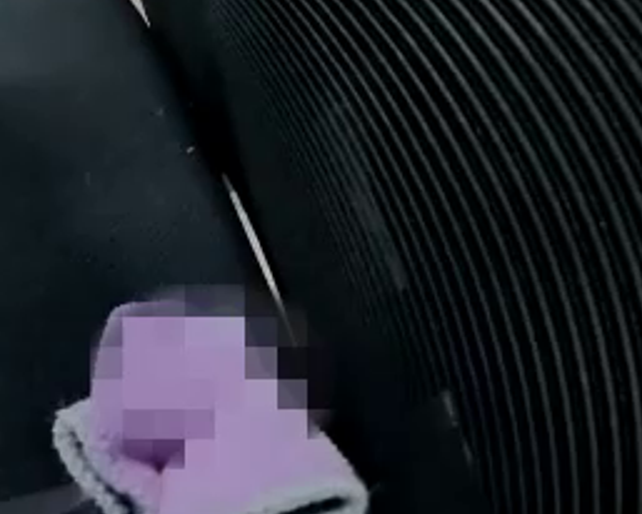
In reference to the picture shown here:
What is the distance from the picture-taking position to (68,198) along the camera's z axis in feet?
0.38

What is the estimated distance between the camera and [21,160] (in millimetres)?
108

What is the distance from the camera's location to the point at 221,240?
0.516 ft

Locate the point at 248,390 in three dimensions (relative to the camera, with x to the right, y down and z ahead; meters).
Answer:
(-0.018, 0.035, 0.096)

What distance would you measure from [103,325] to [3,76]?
120 millimetres

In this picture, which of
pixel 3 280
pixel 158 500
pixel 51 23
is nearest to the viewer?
pixel 158 500

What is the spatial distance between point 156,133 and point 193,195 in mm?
36

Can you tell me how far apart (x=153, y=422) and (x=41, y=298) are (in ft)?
0.19

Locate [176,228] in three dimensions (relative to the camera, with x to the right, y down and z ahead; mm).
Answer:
(-56, -12, 144)

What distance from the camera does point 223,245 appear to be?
0.16 m

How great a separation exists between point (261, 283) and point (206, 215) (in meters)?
0.04

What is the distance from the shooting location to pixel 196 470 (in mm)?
74

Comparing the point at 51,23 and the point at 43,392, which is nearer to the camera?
the point at 43,392

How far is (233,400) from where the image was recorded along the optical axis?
0.305 feet

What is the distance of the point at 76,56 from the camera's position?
14.5cm

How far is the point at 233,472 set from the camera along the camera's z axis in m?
0.07

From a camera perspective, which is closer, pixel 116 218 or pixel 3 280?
pixel 3 280

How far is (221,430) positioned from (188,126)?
0.483 feet

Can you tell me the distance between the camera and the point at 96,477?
0.205 feet

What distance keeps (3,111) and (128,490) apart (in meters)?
0.15

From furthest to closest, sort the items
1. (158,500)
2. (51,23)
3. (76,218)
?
(51,23), (76,218), (158,500)

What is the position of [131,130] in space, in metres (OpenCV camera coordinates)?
(-0.079, -0.058, 0.149)

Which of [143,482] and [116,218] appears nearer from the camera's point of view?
[143,482]
